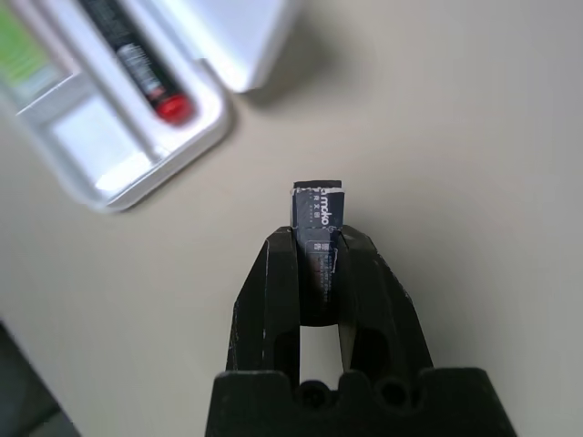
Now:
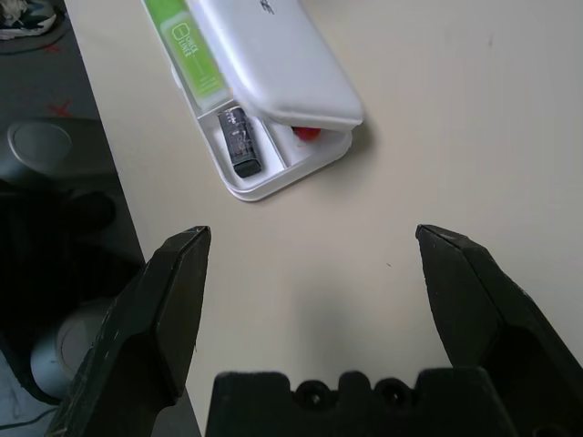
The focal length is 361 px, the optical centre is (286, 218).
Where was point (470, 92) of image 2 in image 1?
[351, 38]
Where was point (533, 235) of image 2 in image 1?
[432, 191]
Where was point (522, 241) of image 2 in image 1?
[423, 200]
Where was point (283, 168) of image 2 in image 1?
[153, 164]
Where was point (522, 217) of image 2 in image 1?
[420, 174]
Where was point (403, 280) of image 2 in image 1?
hidden
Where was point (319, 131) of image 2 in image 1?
[187, 110]
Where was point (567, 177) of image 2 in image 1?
[456, 124]
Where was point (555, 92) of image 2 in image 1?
[435, 30]
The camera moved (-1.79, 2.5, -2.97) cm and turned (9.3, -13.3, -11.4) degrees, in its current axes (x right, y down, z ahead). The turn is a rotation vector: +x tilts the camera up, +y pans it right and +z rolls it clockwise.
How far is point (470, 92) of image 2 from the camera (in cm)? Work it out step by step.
Same point in image 1: (351, 38)
Lens distortion: small
Corrected for the turn = (351, 38) rotated by (-9.3, 13.3, 11.4) degrees = (466, 119)
Parallax in y = 119 - 92 = 27 px
Pixels from centre = 119 - 218 = -99 px
Depth = (focal length * move down - pixels from centre * move ahead) / parallax = (361 * 2.5 - (-99) * (-2.97)) / 27 = (902.5 - 294.03) / 27 = 608.47 / 27 = 22.5 cm
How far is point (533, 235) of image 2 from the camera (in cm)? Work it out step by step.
Same point in image 1: (432, 191)
Lens distortion: small
Corrected for the turn = (432, 191) rotated by (-9.3, 13.3, 11.4) degrees = (540, 293)
Parallax in y = 293 - 235 = 58 px
Pixels from centre = 293 - 218 = 75 px
Depth = (focal length * move down - pixels from centre * move ahead) / parallax = (361 * 2.5 - 75 * (-2.97)) / 58 = (902.5 - (-222.75)) / 58 = 1125.25 / 58 = 19.4 cm
